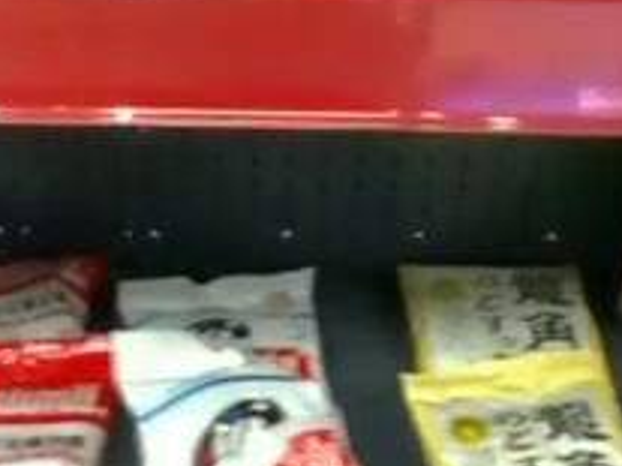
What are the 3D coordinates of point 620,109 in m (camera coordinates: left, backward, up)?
(-0.074, -0.243, 0.029)

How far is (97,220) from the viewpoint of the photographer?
23.95 inches

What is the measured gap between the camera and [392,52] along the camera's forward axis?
0.776 feet

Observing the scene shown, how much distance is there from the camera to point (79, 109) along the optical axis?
0.24 meters

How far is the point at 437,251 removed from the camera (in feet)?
2.08

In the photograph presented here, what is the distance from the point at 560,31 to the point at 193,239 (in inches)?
16.10

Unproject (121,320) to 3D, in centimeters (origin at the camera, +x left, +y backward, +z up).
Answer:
(11.2, -58.8, -5.3)

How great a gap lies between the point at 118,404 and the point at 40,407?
4.6 cm

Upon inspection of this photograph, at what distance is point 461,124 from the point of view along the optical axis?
244 millimetres

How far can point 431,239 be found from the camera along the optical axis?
0.63 m

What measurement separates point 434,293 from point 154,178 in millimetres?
183

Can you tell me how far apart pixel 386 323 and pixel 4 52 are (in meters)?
0.41

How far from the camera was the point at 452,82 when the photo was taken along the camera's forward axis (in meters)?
0.24

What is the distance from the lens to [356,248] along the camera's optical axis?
630mm

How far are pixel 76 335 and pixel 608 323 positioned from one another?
1.061 ft

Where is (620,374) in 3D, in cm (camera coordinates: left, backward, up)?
(-18.3, -59.6, -8.5)

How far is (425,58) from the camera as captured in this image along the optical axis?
0.778 ft

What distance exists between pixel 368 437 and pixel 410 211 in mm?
143
